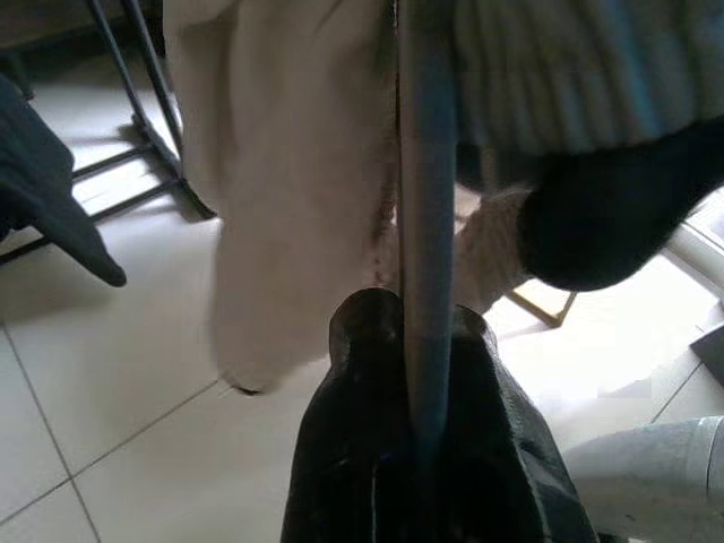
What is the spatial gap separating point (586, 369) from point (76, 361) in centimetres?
101.3

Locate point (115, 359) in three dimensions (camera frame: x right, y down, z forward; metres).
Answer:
(-0.463, 0.161, 0.861)

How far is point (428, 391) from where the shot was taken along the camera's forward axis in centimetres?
6.2

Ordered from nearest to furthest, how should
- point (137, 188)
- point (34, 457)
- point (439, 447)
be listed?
1. point (439, 447)
2. point (34, 457)
3. point (137, 188)

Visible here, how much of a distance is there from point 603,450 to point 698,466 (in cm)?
8.4

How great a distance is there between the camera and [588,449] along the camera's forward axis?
41.8 centimetres

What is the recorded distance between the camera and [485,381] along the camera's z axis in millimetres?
65

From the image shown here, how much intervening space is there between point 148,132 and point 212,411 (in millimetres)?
615

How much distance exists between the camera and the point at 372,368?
0.068 metres

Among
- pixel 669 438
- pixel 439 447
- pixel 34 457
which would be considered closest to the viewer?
pixel 439 447

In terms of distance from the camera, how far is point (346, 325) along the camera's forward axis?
0.081 m

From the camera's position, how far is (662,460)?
346 mm

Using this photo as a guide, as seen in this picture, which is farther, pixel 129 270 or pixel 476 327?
pixel 129 270

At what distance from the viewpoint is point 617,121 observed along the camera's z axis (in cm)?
7.0

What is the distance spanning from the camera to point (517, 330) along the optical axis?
1.000 metres

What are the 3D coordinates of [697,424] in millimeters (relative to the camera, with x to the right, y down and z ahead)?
(254, 114, 344)

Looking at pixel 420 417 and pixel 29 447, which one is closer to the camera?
pixel 420 417

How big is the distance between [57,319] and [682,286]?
1.383 metres

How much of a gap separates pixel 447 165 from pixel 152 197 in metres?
1.096

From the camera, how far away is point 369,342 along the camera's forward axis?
0.240 ft

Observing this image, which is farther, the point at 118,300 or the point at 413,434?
the point at 118,300

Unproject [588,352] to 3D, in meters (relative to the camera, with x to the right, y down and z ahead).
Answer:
(0.489, 0.171, 0.986)
